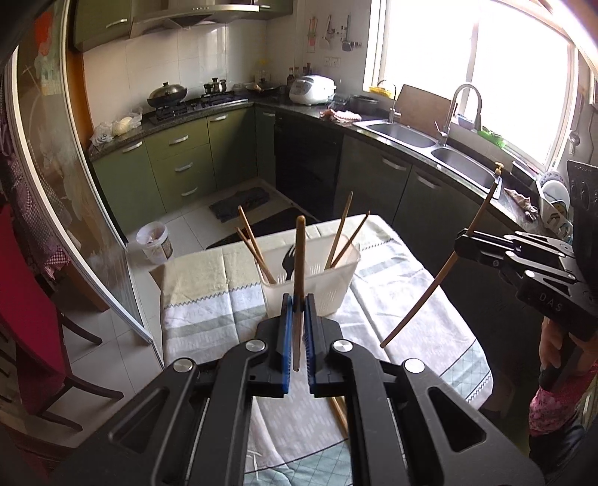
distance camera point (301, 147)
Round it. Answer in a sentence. From the viewpoint of this photo, point (301, 147) is 4 feet away.
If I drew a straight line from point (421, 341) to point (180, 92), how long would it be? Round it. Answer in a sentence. Taking depth into account, point (421, 341) and point (180, 92) are 6 feet apart.
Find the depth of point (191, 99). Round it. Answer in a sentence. The z-distance from the camera to point (191, 99) is 5 feet.
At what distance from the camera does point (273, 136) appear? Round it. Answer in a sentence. Point (273, 136) is at a depth of 5 feet.
